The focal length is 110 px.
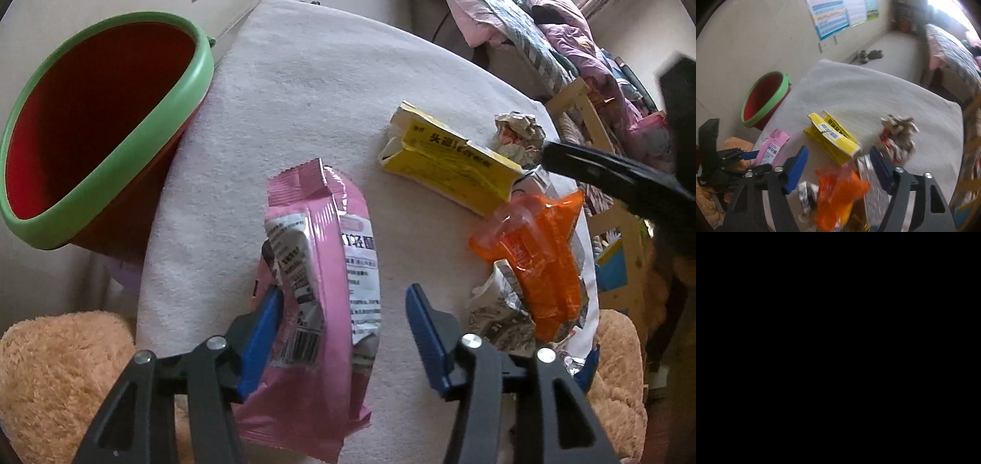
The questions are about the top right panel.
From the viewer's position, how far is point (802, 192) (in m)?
0.142

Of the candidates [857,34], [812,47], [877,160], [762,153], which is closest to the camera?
[877,160]

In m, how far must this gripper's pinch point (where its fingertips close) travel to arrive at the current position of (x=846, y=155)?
0.041

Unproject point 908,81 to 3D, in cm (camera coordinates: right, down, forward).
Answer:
(63.0, -35.1, 79.1)

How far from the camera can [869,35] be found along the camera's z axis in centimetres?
101.5

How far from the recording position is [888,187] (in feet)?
0.211

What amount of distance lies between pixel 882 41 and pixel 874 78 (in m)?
1.481

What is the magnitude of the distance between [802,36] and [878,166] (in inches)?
28.69

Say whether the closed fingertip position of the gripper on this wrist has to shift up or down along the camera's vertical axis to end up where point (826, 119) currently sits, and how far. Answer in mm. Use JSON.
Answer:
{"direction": "up", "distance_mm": 39}

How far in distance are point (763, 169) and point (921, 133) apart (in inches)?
12.73

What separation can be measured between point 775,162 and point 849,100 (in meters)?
0.225

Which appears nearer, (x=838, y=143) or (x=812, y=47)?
(x=838, y=143)

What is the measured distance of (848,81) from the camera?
0.940ft

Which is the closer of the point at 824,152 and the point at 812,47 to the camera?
the point at 824,152

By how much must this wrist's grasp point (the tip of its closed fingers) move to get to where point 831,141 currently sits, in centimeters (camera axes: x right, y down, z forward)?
(-1.2, -0.3, 4.2)

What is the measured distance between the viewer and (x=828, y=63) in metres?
0.344

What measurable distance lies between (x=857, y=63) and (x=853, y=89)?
2.930ft

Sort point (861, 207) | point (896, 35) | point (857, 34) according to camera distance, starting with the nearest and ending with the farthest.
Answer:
point (861, 207)
point (857, 34)
point (896, 35)

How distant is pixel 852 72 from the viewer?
301mm

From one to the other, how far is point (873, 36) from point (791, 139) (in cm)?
155.0

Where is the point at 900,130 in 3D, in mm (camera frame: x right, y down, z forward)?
(99, 16, 156)

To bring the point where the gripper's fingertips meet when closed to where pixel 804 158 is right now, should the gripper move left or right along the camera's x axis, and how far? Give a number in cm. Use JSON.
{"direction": "left", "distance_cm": 3.5}

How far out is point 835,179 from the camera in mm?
149

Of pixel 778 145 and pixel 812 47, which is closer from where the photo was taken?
pixel 778 145

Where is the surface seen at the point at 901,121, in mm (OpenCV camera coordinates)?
(101, 2, 156)

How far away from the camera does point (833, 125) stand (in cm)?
22.0

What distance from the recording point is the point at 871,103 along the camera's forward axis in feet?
0.797
